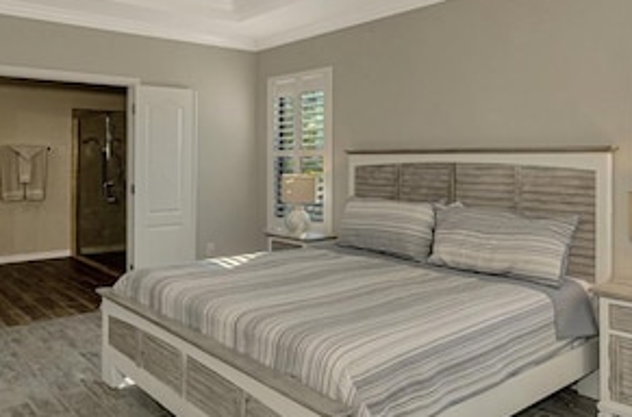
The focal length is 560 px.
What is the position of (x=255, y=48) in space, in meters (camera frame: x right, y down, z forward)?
(-0.71, -1.82, 6.13)

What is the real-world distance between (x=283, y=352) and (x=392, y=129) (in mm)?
2855

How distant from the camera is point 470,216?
148 inches

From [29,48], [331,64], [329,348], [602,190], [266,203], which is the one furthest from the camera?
[266,203]

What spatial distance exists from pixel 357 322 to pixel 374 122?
2733 millimetres

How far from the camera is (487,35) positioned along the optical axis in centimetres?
402

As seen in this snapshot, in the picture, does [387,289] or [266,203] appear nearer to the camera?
[387,289]

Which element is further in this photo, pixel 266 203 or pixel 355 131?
pixel 266 203

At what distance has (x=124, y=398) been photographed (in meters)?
3.33

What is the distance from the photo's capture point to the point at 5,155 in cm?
719

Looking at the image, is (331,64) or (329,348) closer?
(329,348)

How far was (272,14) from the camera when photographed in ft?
16.3

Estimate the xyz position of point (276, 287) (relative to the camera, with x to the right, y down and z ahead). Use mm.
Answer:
(-226, 409, 3051)

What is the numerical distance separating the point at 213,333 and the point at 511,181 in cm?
230

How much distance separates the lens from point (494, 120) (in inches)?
160

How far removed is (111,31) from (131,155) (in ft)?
3.89

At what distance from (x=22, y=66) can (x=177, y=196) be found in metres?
1.90

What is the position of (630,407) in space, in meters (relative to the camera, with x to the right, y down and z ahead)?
(1.57, 0.98, 3.10)

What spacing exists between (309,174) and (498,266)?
2.34 metres

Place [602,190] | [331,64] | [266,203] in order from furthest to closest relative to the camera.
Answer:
[266,203]
[331,64]
[602,190]

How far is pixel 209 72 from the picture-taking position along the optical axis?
5796 millimetres

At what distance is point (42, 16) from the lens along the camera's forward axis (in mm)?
4512

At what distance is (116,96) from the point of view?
7.65 meters
